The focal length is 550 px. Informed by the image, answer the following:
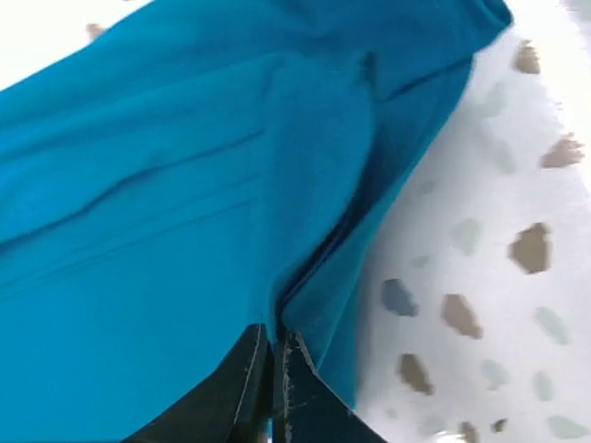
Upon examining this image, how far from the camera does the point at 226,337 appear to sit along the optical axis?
253mm

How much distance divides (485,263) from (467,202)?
0.085 ft

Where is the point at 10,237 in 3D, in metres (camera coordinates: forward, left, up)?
(0.293, 0.153, -0.009)

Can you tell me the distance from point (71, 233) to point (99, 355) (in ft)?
0.218

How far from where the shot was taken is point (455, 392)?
0.709 ft

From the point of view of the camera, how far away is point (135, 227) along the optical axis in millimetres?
276

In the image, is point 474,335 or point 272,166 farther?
point 272,166

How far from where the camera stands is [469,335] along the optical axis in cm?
21.6

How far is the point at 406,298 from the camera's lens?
8.93 inches

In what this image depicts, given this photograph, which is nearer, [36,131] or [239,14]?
[239,14]

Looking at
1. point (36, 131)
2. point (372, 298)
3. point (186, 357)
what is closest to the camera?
point (372, 298)

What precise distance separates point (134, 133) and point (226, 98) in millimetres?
54

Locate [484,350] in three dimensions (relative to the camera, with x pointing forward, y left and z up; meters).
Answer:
(0.213, -0.076, -0.052)

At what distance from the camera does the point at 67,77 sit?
11.26 inches

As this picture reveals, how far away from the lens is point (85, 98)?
28.5 centimetres

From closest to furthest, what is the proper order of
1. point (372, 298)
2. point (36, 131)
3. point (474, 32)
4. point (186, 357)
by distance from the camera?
point (474, 32), point (372, 298), point (186, 357), point (36, 131)

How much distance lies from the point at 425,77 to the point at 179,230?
0.442ft

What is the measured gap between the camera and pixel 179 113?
26.5 cm

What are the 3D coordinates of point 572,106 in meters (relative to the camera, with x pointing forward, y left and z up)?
(0.209, -0.107, 0.044)

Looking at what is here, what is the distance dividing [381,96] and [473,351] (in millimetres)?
111

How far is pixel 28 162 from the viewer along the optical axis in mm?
300

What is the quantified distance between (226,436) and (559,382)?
171 mm

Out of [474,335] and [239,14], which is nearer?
[474,335]
